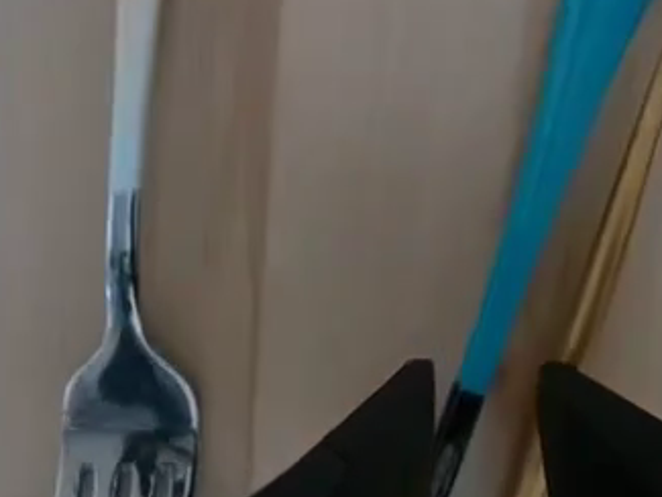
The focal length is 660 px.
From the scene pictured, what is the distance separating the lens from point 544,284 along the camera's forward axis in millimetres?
130

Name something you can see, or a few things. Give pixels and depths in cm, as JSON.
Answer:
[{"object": "blue-handled metal fork", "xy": [561, 151], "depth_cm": 12.6}, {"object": "gold fork", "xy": [628, 210], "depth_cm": 12.8}, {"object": "orange-handled metal fork", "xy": [129, 275], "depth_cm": 13.5}]

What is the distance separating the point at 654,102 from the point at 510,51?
0.03 m

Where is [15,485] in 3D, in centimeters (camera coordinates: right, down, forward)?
(-6.3, 4.8, 14.2)

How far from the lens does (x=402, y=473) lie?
0.07 meters

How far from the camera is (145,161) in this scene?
0.447ft

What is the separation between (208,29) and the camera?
0.440 ft

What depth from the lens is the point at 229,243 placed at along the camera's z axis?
13.6cm

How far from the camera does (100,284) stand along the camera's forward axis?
0.14 metres

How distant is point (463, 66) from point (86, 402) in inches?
3.91

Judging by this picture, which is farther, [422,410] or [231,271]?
[231,271]

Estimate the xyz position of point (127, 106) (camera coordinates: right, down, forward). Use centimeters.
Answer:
(-3.8, -2.6, 13.3)

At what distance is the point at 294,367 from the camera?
0.449 ft

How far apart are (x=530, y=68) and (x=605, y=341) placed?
0.192 ft

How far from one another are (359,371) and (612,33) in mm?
84

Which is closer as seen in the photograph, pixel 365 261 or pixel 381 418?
pixel 381 418

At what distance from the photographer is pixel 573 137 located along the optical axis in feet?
0.41
